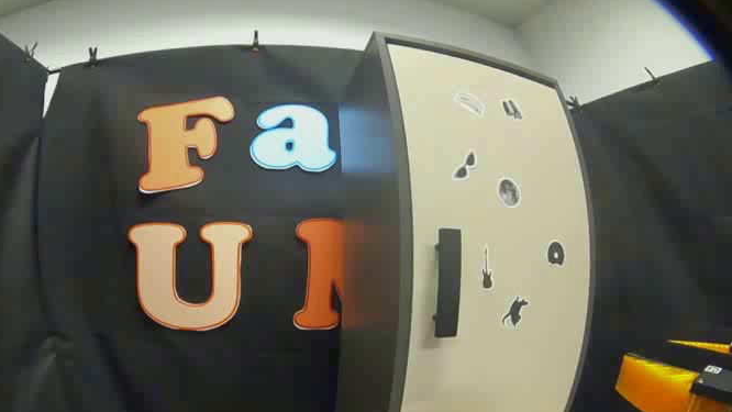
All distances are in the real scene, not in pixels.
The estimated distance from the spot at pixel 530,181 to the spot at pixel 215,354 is 81.6 centimetres.
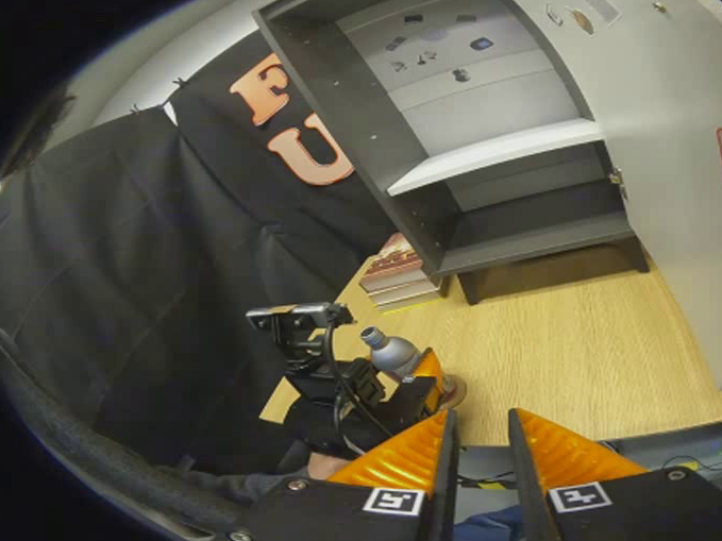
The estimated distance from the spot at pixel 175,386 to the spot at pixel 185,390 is 4.9 centimetres.
